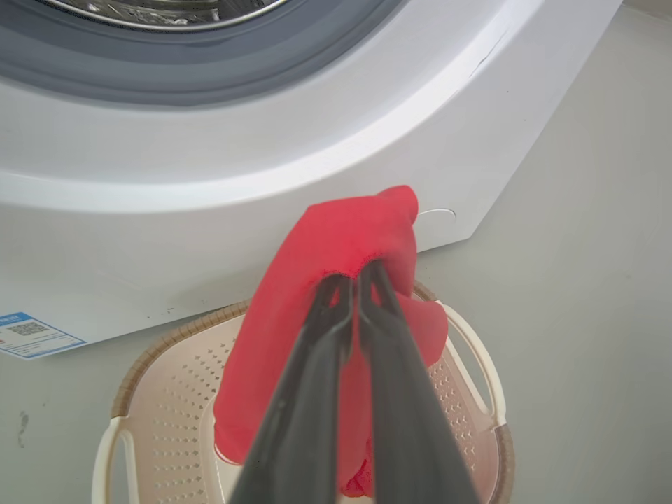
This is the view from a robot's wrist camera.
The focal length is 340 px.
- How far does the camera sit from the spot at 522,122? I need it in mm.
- approximately 314 mm
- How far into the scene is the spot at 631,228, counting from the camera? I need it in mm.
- approximately 568 mm
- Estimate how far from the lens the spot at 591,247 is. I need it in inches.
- approximately 21.6 in
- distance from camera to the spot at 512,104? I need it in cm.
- approximately 28.9 cm
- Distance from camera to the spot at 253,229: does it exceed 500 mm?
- nope
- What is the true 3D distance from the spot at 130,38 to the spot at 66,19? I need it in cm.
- approximately 3.7 cm
